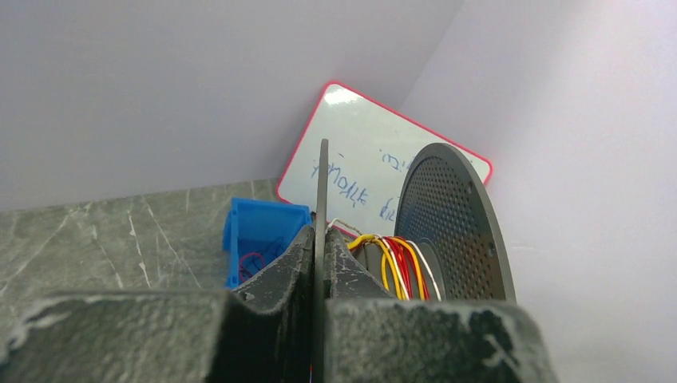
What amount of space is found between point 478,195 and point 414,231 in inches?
2.99

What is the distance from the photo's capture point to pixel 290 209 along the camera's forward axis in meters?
0.68

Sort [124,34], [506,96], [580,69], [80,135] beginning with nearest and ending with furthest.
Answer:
[124,34] < [80,135] < [580,69] < [506,96]

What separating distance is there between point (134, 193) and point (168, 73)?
270 mm

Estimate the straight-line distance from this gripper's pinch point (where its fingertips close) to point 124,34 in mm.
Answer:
512

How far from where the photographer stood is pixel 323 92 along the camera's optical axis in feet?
2.50

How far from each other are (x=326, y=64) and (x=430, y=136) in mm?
273

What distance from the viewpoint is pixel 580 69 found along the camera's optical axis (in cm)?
61.5

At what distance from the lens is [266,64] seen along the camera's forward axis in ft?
2.10

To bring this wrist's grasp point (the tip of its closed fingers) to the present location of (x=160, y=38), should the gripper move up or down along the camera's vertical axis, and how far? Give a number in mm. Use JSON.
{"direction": "up", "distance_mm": 252}

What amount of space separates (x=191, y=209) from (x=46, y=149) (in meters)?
0.26

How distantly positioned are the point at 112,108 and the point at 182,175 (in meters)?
0.20

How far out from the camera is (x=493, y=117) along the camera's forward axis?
2.459ft

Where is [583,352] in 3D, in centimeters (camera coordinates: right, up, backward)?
(48.8, -31.6, -67.7)

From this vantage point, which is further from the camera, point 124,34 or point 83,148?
point 83,148

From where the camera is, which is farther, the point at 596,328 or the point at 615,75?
the point at 596,328

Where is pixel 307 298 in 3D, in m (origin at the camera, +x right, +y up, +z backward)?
(-0.008, -0.027, -0.090)

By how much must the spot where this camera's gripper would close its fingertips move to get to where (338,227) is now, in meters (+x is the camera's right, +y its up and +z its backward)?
(0.009, -0.061, -0.667)

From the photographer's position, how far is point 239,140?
740mm

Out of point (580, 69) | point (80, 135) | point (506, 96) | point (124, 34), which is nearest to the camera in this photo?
point (124, 34)

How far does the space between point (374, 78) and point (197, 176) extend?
466 millimetres

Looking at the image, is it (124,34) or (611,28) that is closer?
(124,34)

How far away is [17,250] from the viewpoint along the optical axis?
0.54m

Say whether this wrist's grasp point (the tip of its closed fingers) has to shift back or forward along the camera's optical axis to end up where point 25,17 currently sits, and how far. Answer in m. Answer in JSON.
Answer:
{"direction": "forward", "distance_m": 0.270}

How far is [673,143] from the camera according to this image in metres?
0.54

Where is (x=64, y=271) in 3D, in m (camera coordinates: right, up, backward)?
(-0.438, -0.125, -0.545)

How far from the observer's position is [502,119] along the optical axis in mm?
736
